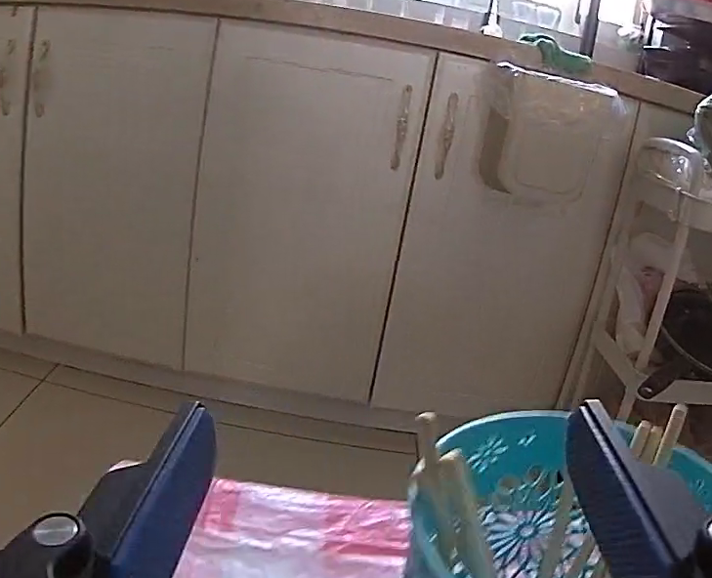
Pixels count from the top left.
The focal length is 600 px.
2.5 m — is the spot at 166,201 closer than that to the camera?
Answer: yes
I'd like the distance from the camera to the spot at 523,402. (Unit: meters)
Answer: The estimated depth of the spot at 523,402 from the camera is 1.144 m.
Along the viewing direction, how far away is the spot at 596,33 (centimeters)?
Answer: The z-distance from the camera to the spot at 596,33 is 127.3 cm.
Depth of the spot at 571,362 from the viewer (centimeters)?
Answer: From the viewpoint of this photo, the spot at 571,362 is 110.3 cm away.
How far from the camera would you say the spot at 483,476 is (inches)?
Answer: The spot at 483,476 lies at roughly 8.8 in from the camera.
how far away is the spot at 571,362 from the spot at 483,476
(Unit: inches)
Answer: The distance from the spot at 483,476 to the spot at 571,362 is 37.7 in.
